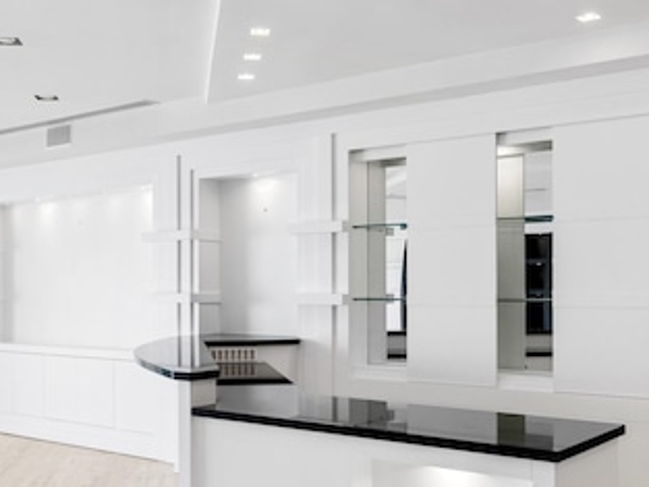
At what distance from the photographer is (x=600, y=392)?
4.66 meters

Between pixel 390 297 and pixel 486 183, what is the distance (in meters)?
1.02

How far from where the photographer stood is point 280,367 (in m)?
5.62

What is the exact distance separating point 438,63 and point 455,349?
175cm

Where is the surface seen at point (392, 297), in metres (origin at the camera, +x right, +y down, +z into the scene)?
(0.46, 0.37, 5.53)

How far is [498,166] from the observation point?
5.10m

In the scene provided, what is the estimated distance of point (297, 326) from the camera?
235 inches

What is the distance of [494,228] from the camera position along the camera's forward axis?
198 inches

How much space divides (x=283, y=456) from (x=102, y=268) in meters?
4.80

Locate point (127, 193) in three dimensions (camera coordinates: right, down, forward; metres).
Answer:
(-1.83, -0.46, 7.43)

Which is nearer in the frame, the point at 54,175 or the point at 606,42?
the point at 606,42

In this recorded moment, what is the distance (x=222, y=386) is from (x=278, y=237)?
8.53ft

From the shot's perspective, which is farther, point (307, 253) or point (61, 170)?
point (61, 170)

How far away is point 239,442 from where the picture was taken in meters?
3.39

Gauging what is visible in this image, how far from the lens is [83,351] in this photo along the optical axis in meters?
7.23

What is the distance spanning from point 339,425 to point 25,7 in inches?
105

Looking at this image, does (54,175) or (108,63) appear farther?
(54,175)

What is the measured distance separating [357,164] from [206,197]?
1.48 m

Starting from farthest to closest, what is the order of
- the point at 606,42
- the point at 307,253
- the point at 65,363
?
1. the point at 65,363
2. the point at 307,253
3. the point at 606,42

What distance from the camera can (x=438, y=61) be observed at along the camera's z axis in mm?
4987

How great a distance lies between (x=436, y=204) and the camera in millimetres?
5220

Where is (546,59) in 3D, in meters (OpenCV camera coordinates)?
(1.21, -1.00, 4.65)

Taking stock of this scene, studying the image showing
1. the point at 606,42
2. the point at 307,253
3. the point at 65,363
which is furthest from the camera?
the point at 65,363
